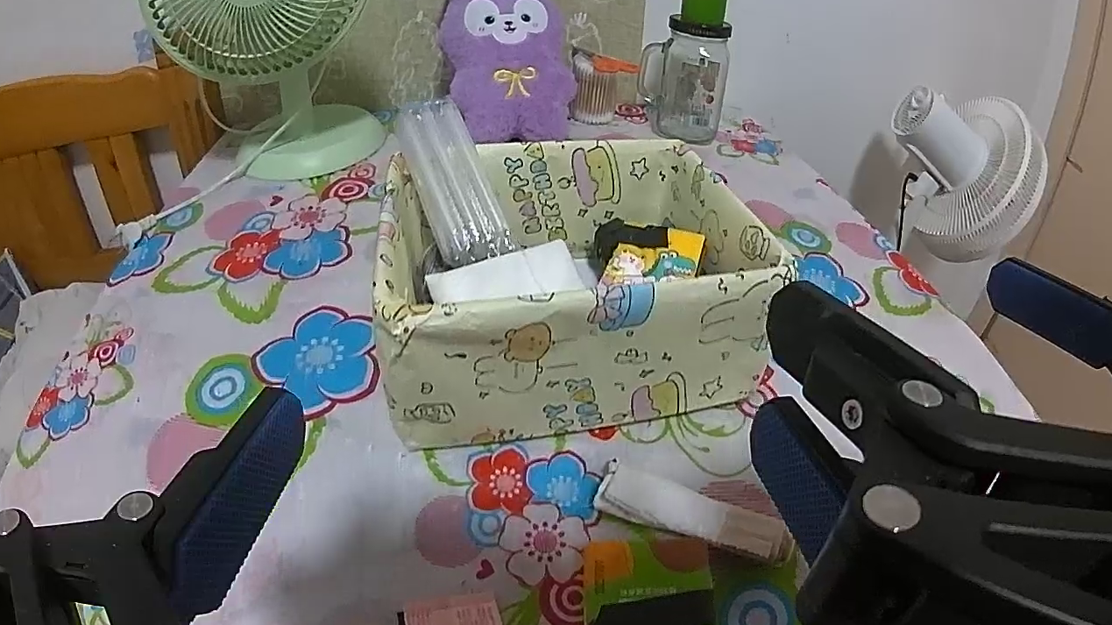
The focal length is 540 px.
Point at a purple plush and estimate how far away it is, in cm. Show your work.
Position in the image: (500, 31)
Opposite edges: (453, 65), (566, 45)
Apparent size = √((566 − 453)² + (65 − 45)²) = 115 px
True size ≈ 12.6 cm
Distance from the camera = focal length × true size ÷ apparent size = 540 × 12.6 ÷ 115 = 59.2 cm
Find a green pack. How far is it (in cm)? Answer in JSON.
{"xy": [651, 621], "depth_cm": 16.3}
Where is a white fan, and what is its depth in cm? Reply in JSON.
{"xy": [978, 193], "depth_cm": 58.5}
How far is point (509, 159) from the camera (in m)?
0.335
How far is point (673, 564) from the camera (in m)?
0.184
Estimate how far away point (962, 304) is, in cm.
109.4
